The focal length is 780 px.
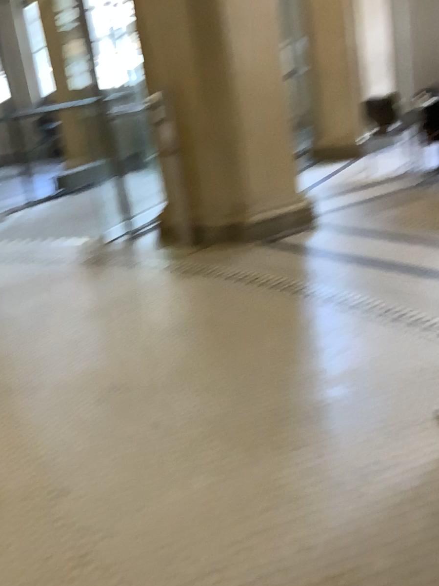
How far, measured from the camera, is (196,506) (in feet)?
9.13

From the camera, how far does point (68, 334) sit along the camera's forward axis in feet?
16.3

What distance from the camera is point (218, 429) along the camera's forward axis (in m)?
3.36

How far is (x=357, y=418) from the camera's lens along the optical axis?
325 cm

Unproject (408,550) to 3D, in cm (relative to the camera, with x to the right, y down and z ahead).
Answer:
(58, 79, 234)

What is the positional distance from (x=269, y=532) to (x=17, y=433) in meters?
1.57

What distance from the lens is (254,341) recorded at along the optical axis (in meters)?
4.33

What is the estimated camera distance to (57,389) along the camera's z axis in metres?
4.10

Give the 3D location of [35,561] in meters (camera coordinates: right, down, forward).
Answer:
(-0.62, 0.90, 2.62)

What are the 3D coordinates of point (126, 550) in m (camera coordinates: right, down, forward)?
(-0.31, 0.86, 2.59)

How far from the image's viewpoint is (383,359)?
3804 millimetres

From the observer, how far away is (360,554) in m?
2.36

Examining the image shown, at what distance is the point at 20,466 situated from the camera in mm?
3323
